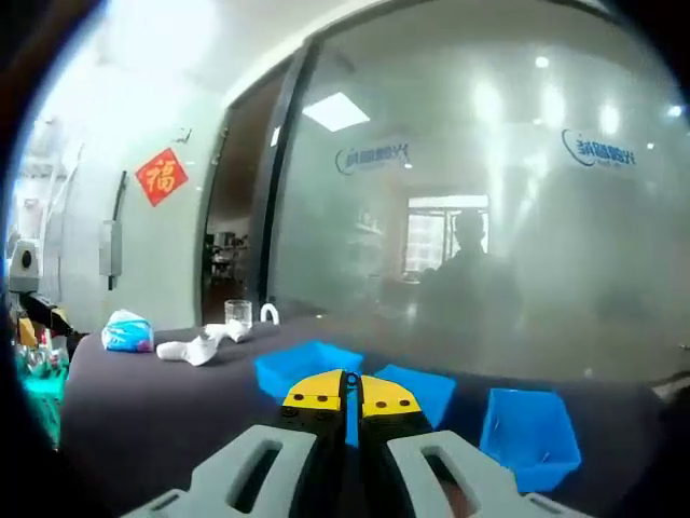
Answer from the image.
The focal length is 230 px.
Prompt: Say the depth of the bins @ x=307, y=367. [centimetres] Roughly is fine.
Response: The bins @ x=307, y=367 appears at a camera distance of 40 cm.

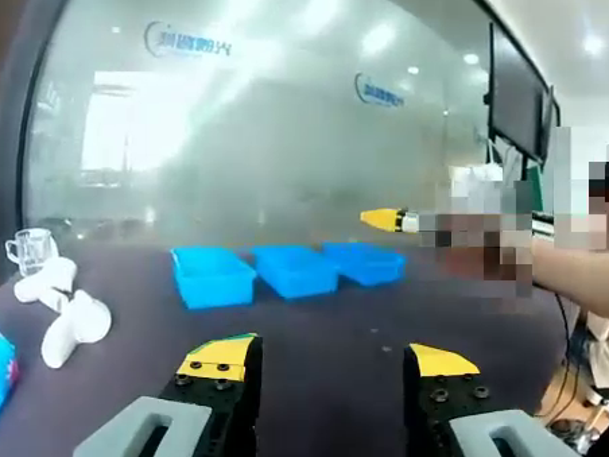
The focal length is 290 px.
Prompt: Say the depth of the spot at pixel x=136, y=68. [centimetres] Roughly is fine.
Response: The spot at pixel x=136, y=68 appears at a camera distance of 52 cm.

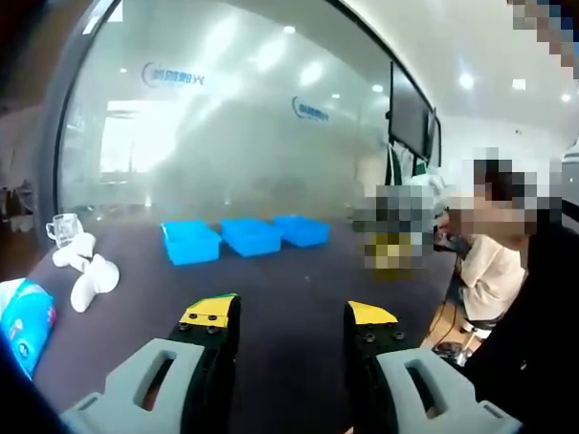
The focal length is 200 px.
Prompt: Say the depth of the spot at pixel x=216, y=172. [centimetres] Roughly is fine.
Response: The spot at pixel x=216, y=172 appears at a camera distance of 69 cm.

